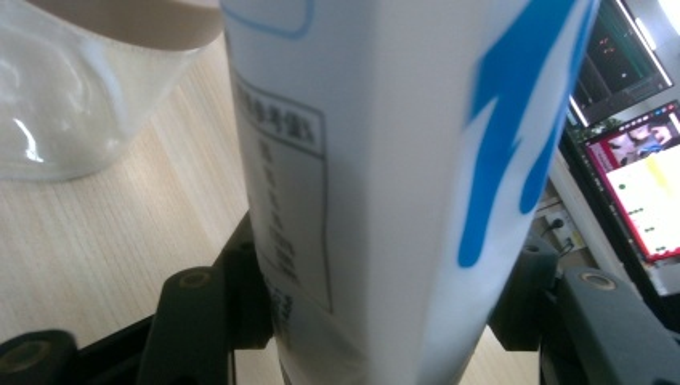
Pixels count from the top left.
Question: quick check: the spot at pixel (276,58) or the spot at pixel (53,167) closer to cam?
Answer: The spot at pixel (276,58).

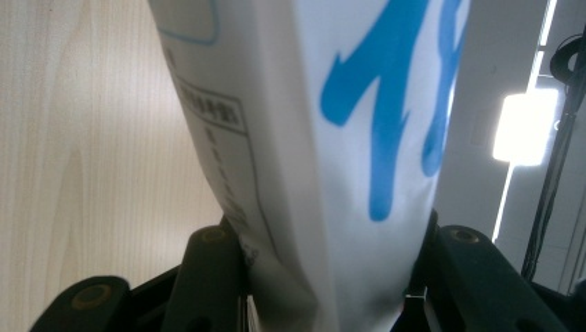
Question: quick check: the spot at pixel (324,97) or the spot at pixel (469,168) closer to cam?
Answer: The spot at pixel (324,97).

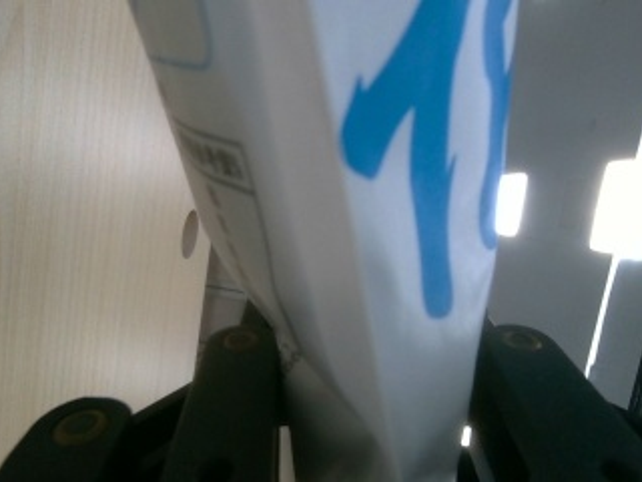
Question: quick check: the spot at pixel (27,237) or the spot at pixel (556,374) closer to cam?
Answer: The spot at pixel (556,374).

